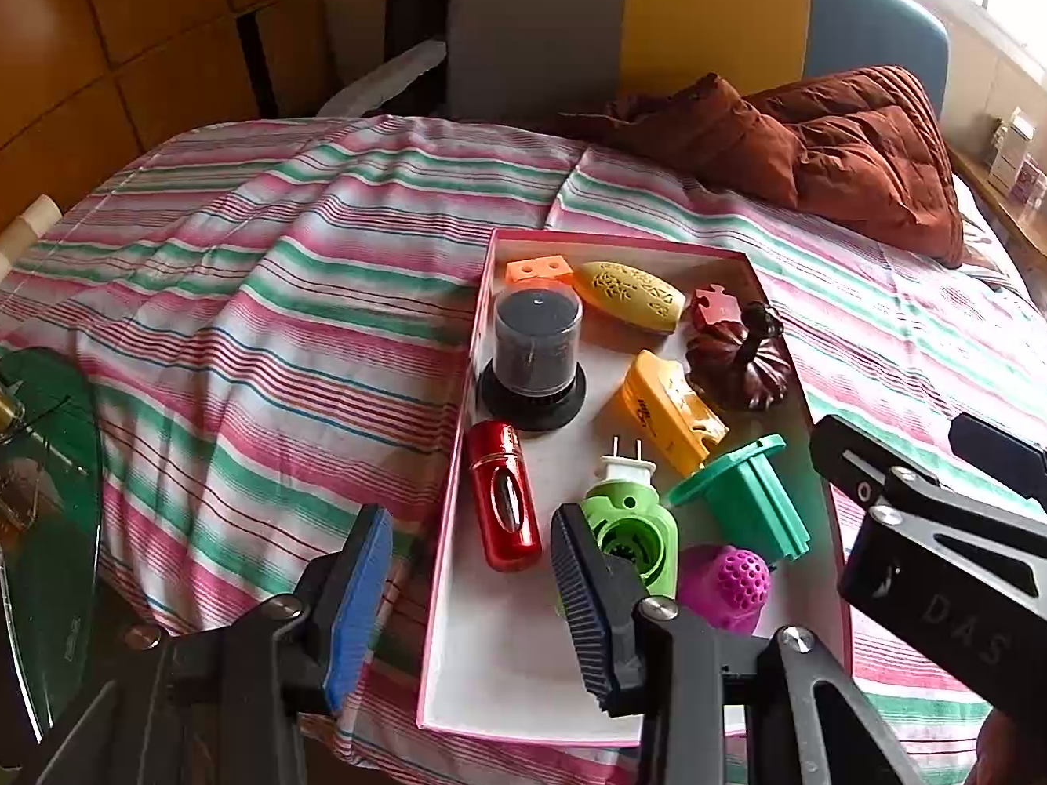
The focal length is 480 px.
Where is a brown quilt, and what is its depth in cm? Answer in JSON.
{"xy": [848, 147], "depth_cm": 38.0}
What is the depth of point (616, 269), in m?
0.289
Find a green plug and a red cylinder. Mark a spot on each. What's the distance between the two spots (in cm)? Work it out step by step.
Green plug: at (630, 526), depth: about 18.3 cm
Red cylinder: at (496, 459), depth: about 21.8 cm
Difference across the image: about 5.9 cm
Depth difference = 21.8 - 18.3 = 3.5 cm
Distance = sqrt(difference across the image^2 + depth difference^2) = sqrt(5.9^2 + 3.5^2) = 6.9 cm
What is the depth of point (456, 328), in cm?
30.9
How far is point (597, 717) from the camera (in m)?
0.165
